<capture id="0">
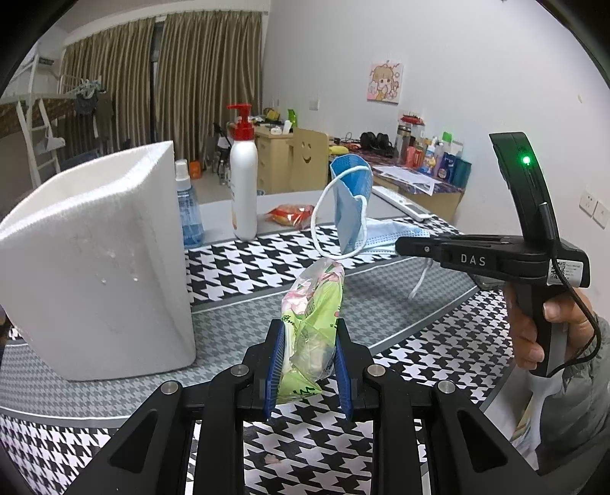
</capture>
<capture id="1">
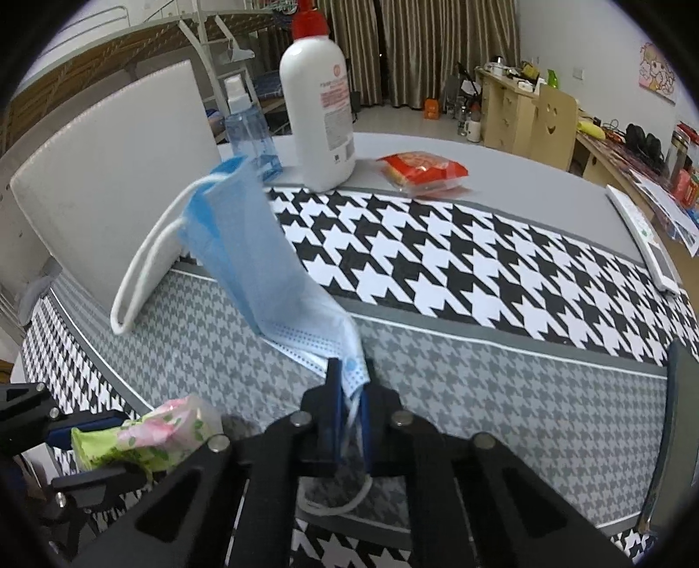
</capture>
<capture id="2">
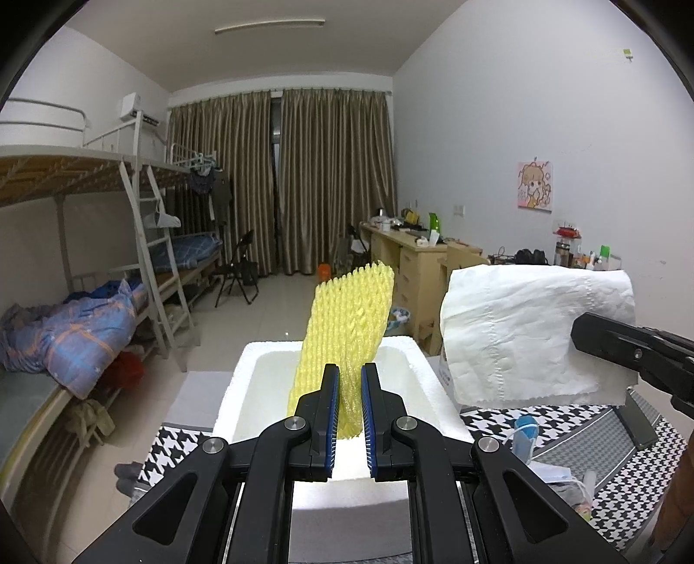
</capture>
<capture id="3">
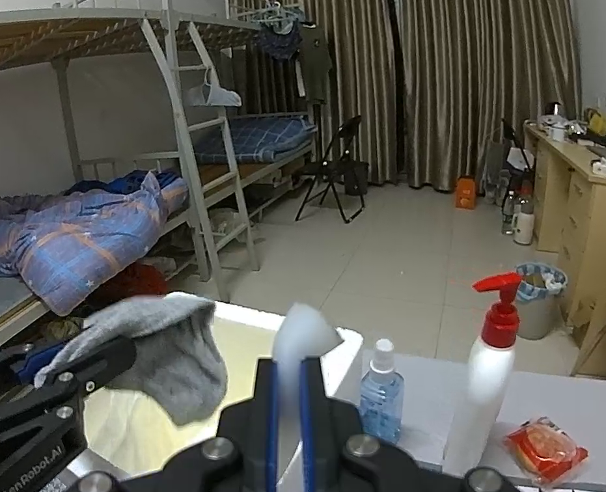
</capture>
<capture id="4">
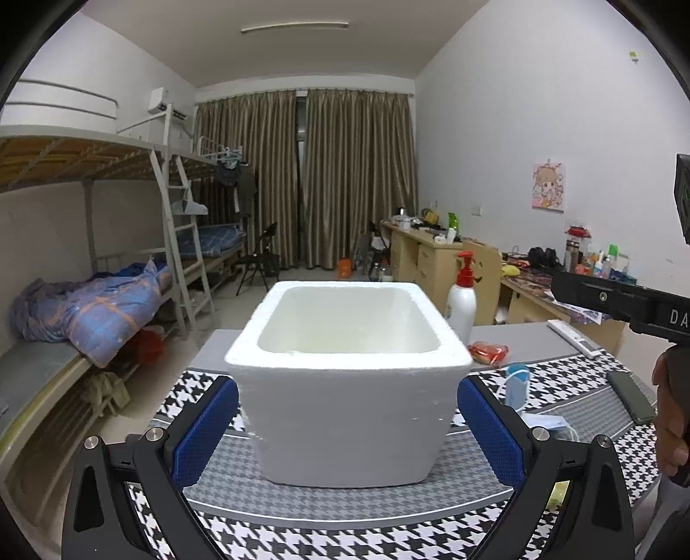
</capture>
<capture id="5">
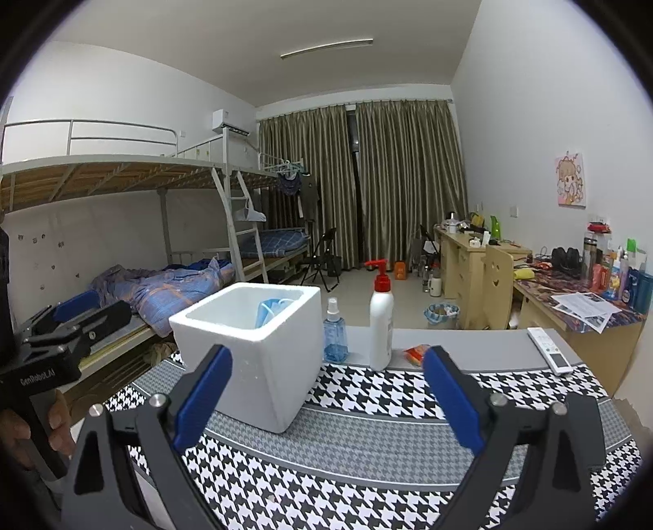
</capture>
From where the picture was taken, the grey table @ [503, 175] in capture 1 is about 0.230 meters away.
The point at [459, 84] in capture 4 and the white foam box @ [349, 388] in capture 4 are 2.956 meters apart.
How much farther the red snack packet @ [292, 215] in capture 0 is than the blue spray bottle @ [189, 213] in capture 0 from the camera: 0.079 meters.
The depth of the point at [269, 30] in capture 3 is 2.501 meters.
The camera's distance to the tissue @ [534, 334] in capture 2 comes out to 0.115 meters.
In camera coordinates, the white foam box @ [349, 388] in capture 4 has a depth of 0.160 meters.
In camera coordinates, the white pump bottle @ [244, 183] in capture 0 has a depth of 0.274 meters.
